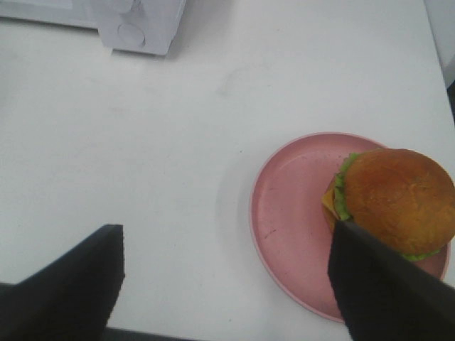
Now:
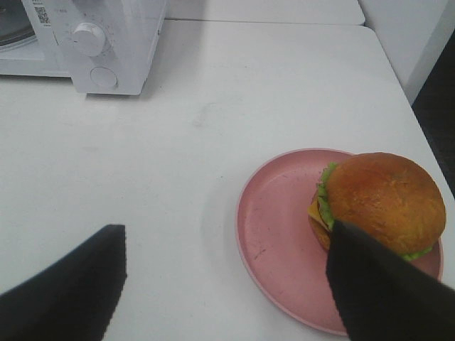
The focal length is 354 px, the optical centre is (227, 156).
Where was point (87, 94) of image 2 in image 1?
[114, 50]
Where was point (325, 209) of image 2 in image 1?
[339, 201]
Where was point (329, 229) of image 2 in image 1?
[340, 220]
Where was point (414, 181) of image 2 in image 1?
[435, 187]
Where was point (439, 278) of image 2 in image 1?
[441, 278]
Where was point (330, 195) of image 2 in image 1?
[347, 188]
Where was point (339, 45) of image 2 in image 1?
[381, 15]
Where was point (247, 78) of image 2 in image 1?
[278, 45]
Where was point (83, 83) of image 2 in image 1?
[110, 38]
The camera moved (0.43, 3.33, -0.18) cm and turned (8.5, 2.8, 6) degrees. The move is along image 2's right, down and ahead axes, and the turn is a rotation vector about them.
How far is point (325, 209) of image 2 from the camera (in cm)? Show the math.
Match in image 1: (339, 201)
Lens distortion: small
With the camera's turn undone = (339, 201) rotated by (-8.5, -2.8, -6) degrees = (330, 243)
Shift in y = 243 − 209 = 34 px
Pixels from centre = 243 − 156 = 87 px
Depth = (focal length × move down − pixels from centre × move ahead) / shift = (354 × 3.33 − 87 × (-0.18)) / 34 = (1178.82 − (-15.66)) / 34 = 1194.48 / 34 = 35.1 cm
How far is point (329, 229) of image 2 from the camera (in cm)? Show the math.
Match in image 1: (340, 220)
Lens distortion: small
With the camera's turn undone = (340, 220) rotated by (-8.5, -2.8, -6) degrees = (334, 263)
Shift in y = 263 − 229 = 34 px
Pixels from centre = 263 − 156 = 107 px
Depth = (focal length × move down − pixels from centre × move ahead) / shift = (354 × 3.33 − 107 × (-0.18)) / 34 = (1178.82 − (-19.26)) / 34 = 1198.08 / 34 = 35.2 cm
